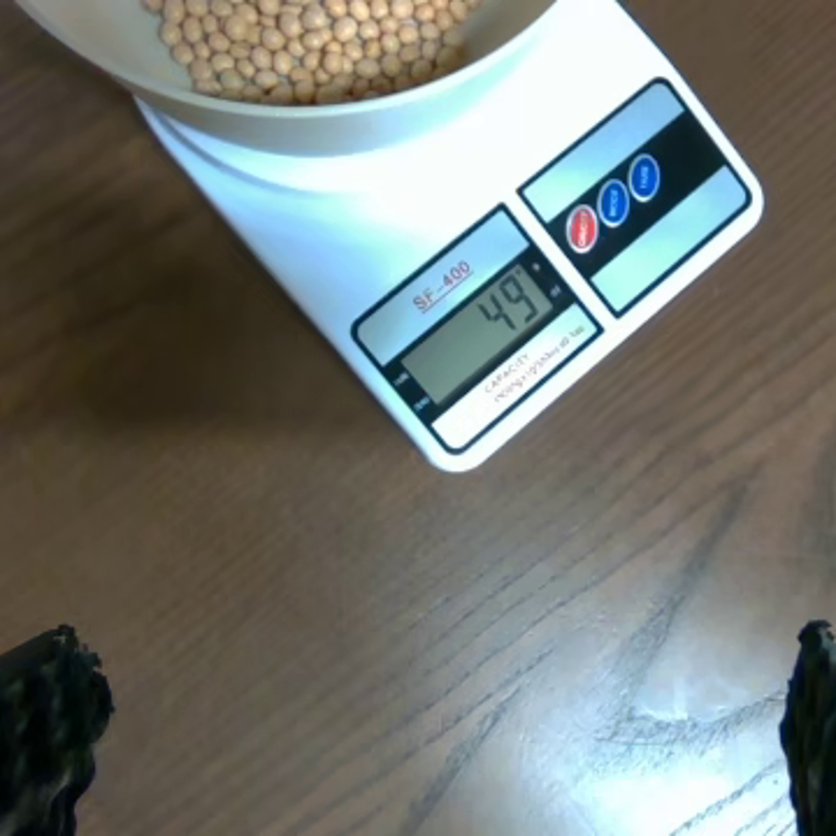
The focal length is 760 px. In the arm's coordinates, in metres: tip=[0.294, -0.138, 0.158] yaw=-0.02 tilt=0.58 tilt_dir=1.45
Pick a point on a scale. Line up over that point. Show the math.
Scale: pixel (479, 251)
Going straight down, the gripper lands at: (418, 575)
Error right in the image ≈ 0.018 m
Error up in the image ≈ 0.107 m
Image right, in the arm's axes = (cos(yaw), sin(yaw)) = (cos(-0.02), sin(-0.02)) = (1.000, -0.020)
Image up, in the arm's axes = (-sin(yaw), cos(yaw)) = (0.020, 1.000)
Move = error right × image right + error up × image up = 0.018 × (1.000, -0.020) + 0.107 × (0.020, 1.000) = (0.020, 0.107) m
Target = tip + move = (0.294, -0.138) + (0.020, 0.107) = (0.314, -0.031) m
Distance to move = √(0.020² + 0.107²) = 0.109 m
Lined up already (within 0.02 m)? 0.109 ≥ 0.02, so no
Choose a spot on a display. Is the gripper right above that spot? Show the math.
Display: pixel (484, 328)
Going straight down, the gripper lands at: (418, 575)
Error right in the image ≈ 0.020 m
Error up in the image ≈ 0.082 m
Image right, in the arm's axes = (cos(yaw), sin(yaw)) = (cos(-0.02), sin(-0.02)) = (1.000, -0.020)
Image up, in the arm's axes = (-sin(yaw), cos(yaw)) = (0.020, 1.000)
Move = error right × image right + error up × image up = 0.020 × (1.000, -0.020) + 0.082 × (0.020, 1.000) = (0.022, 0.082) m
Target = tip + move = (0.294, -0.138) + (0.022, 0.082) = (0.316, -0.056) m
Distance to move = √(0.022² + 0.082²) = 0.085 m
Lined up (within 0.02 m)? 0.085 ≥ 0.02, so no
